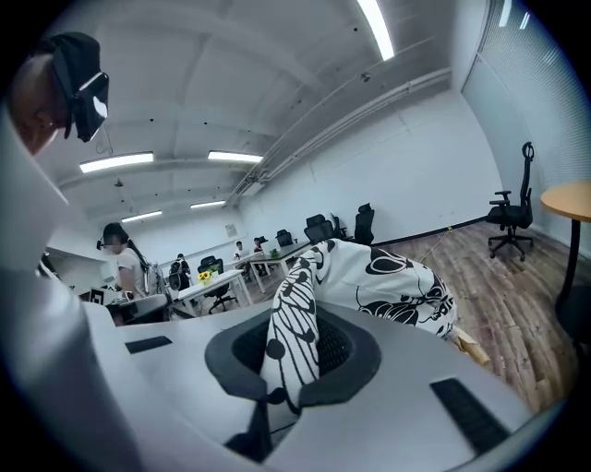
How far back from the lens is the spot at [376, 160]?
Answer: roughly 2.76 m
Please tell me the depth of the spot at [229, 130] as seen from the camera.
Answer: roughly 2.84 m
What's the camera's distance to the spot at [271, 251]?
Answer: roughly 2.38 m
